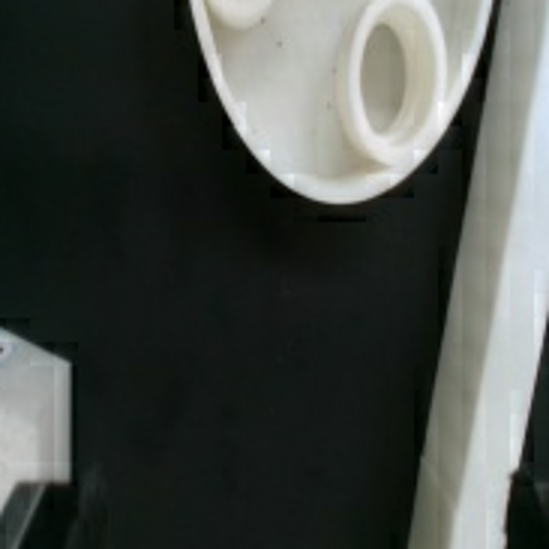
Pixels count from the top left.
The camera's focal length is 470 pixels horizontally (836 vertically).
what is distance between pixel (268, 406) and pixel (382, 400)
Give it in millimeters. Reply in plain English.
It's about 48 mm.
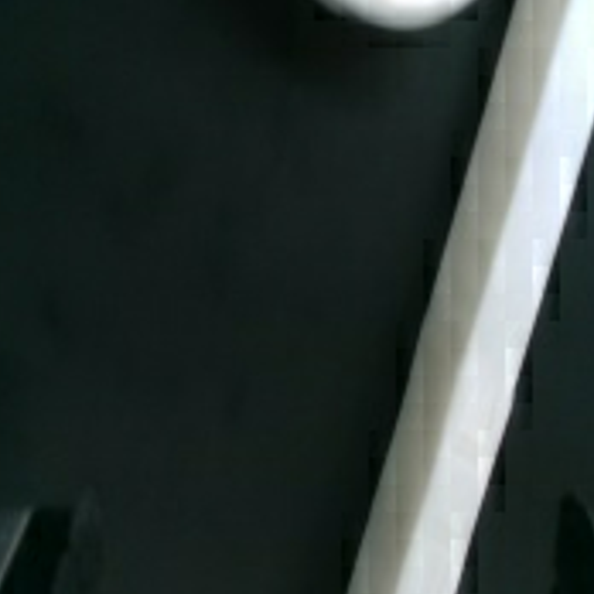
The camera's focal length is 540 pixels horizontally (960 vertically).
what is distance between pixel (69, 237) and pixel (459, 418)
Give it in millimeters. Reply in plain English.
It's about 136 mm.
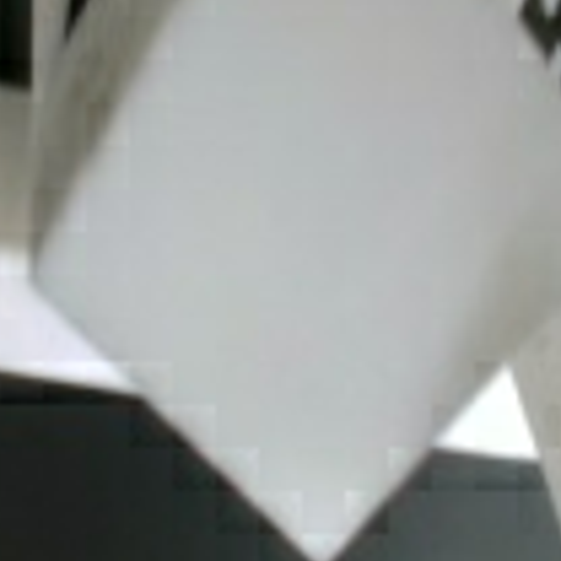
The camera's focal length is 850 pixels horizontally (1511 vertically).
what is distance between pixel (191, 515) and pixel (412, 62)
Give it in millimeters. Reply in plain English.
It's about 197 mm.
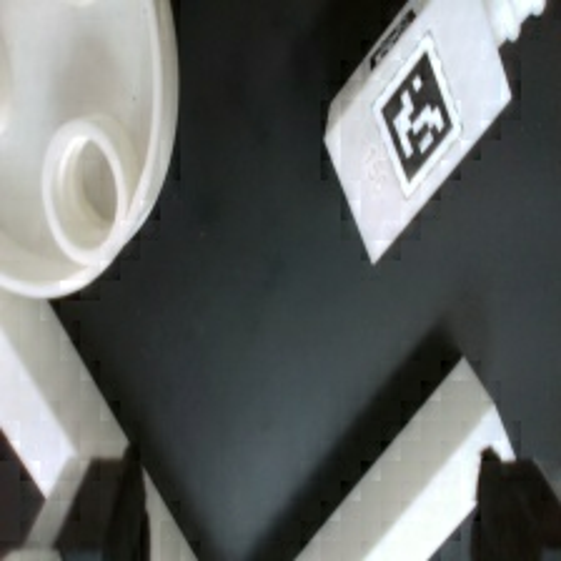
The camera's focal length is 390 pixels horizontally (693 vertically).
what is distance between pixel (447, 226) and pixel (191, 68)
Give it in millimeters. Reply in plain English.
It's about 127 mm.
